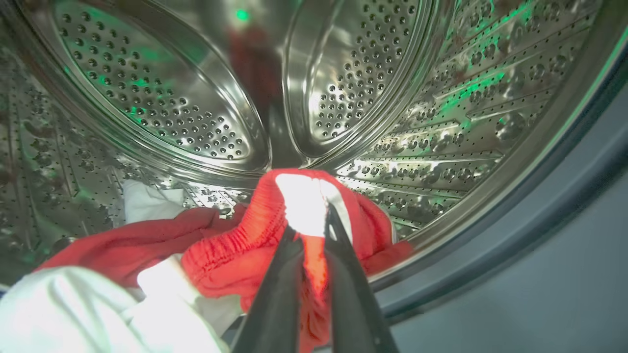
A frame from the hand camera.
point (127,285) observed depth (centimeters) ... 13.6
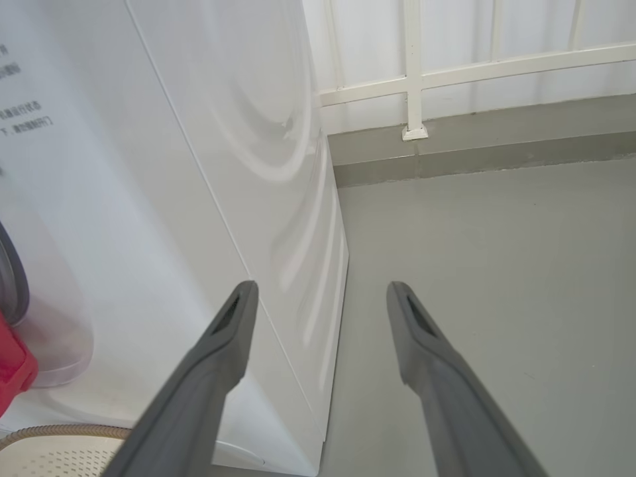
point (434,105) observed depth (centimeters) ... 102.4
